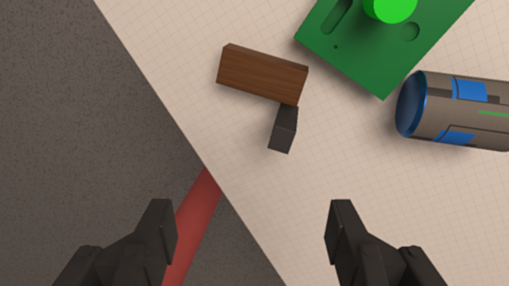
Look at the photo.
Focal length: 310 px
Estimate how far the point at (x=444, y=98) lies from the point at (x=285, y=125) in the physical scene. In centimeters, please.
15.7
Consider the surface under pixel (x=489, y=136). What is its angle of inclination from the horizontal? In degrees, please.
18
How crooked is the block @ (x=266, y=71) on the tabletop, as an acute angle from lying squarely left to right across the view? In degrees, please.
15
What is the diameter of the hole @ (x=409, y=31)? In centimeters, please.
1.9
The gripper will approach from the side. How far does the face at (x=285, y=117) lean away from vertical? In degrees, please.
0
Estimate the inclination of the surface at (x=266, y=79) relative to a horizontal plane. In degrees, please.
0
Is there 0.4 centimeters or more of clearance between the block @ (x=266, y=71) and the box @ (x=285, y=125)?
Yes.
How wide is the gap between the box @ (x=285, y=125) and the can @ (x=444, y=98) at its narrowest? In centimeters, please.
11.4
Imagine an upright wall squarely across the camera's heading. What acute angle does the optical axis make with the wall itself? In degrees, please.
27
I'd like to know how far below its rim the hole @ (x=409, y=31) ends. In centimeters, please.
0.5
